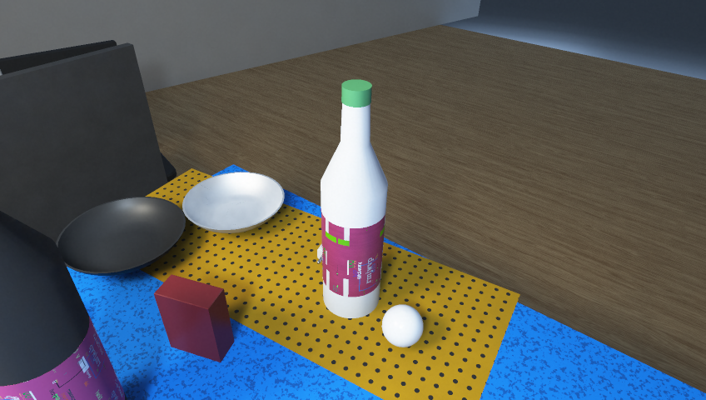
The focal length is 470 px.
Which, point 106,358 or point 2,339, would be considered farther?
point 106,358

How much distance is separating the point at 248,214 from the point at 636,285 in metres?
1.85

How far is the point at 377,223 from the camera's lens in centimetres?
53.0

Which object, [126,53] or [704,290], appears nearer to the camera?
[126,53]

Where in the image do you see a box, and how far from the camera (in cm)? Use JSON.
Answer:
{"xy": [195, 317], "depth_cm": 51.1}

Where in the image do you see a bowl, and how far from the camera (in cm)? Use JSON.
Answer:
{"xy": [233, 202], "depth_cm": 80.1}

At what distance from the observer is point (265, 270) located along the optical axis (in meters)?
0.68

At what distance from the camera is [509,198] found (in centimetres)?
246.7

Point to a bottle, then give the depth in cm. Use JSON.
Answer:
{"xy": [353, 212], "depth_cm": 50.6}

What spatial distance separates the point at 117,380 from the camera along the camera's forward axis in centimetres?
45.6

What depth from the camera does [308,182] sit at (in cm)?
255.0

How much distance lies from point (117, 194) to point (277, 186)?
1.565 ft

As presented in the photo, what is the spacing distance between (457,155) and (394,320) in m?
2.39

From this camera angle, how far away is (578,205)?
2431 millimetres

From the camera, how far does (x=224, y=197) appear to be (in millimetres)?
805

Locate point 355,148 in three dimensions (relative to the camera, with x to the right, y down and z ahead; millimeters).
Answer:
(2, -53, 486)

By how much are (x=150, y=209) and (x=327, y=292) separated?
0.35 m

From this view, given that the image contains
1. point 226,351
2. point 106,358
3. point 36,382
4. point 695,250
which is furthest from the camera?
point 695,250

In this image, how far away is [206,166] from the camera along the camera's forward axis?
266.7 cm

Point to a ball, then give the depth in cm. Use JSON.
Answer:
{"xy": [402, 326], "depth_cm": 54.3}

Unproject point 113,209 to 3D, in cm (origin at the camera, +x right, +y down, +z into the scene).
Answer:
(-38.0, 1.5, 74.3)
